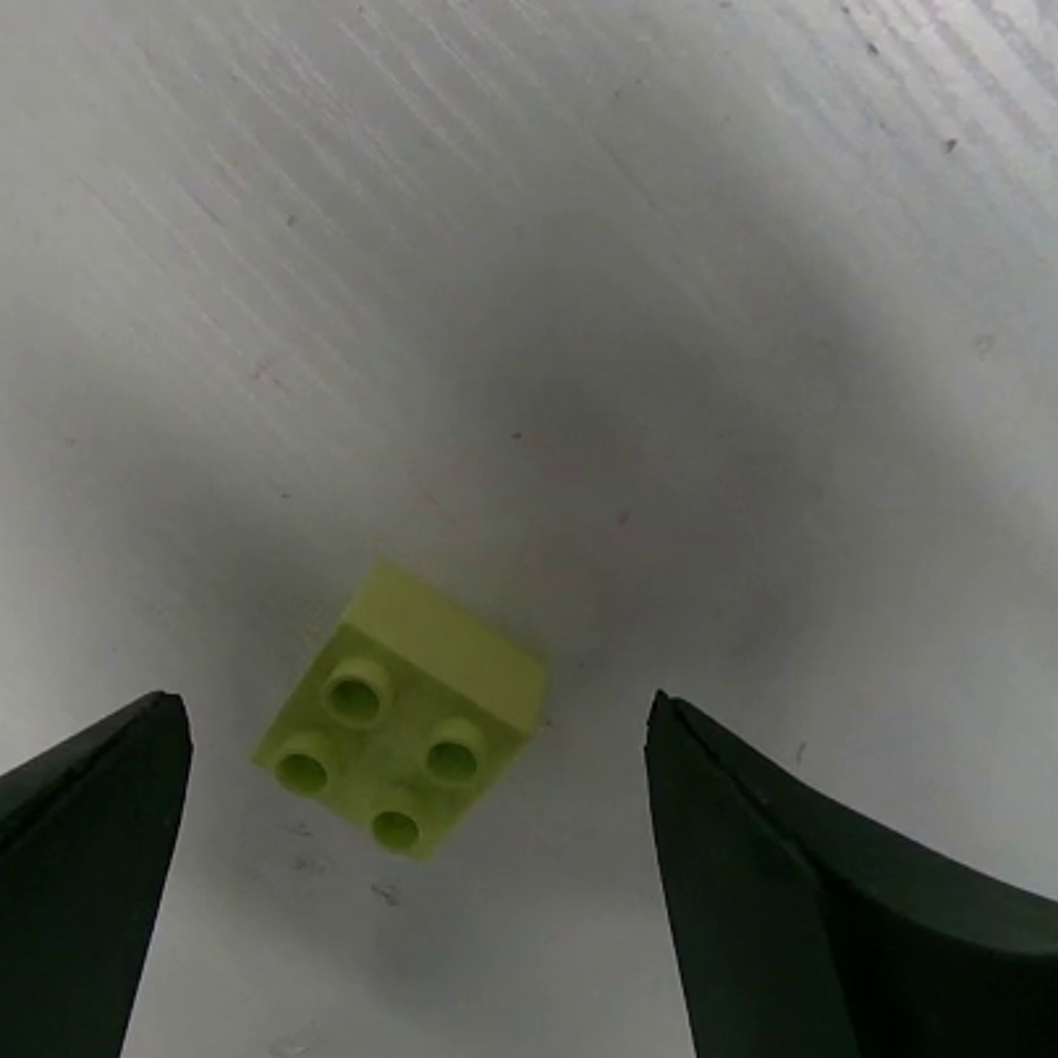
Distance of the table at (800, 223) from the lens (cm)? 12.3 cm
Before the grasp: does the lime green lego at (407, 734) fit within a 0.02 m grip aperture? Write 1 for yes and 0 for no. 0
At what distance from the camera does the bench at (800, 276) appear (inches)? 4.9 in
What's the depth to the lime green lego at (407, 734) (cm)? 14.6 cm
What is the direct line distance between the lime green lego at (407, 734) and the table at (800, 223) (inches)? 3.3 in
